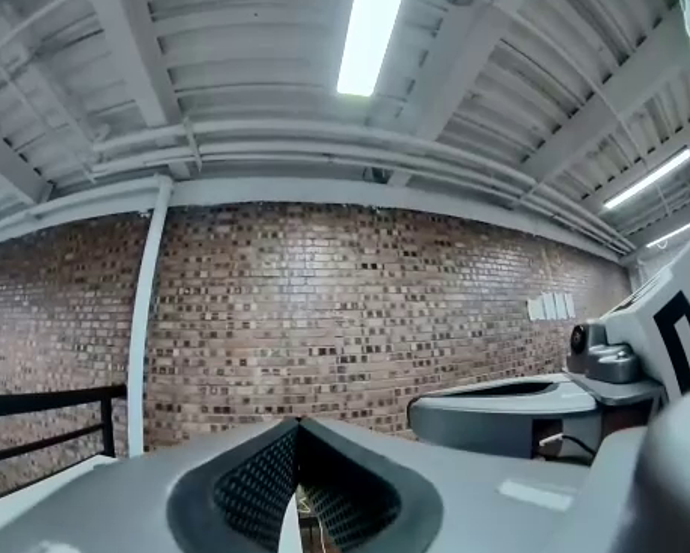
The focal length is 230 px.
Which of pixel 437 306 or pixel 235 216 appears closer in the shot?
pixel 235 216

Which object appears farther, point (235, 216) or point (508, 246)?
point (508, 246)

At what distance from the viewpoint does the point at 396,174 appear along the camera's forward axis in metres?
1.957

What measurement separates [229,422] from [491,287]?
93.64 inches

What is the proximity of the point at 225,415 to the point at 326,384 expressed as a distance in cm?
67.1

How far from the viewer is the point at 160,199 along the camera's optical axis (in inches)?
52.04

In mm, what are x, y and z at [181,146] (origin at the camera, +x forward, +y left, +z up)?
(1270, 1088, 967)

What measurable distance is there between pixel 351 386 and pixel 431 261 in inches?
46.50

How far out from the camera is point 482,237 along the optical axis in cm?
219.0

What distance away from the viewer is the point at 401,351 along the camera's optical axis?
1.547 m

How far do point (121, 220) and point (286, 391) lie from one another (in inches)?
74.85

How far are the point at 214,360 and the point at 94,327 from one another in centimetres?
100.4

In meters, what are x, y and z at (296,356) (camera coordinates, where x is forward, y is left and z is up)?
(1.350, 0.301, -0.503)

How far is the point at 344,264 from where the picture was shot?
1.668 metres

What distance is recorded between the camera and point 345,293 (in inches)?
62.70

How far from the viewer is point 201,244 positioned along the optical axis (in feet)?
4.727

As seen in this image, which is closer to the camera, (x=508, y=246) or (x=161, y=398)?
(x=161, y=398)

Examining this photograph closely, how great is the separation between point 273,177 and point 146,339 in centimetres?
158.8

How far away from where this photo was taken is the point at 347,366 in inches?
55.60

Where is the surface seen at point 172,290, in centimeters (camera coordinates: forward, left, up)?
(127.3, 116.1, -6.1)

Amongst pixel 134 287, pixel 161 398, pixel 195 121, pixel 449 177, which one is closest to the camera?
pixel 161 398

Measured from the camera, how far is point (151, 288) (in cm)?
112.5

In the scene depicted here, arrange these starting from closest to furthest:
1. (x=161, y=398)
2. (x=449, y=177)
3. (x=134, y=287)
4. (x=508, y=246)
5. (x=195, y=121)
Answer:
1. (x=161, y=398)
2. (x=134, y=287)
3. (x=195, y=121)
4. (x=449, y=177)
5. (x=508, y=246)
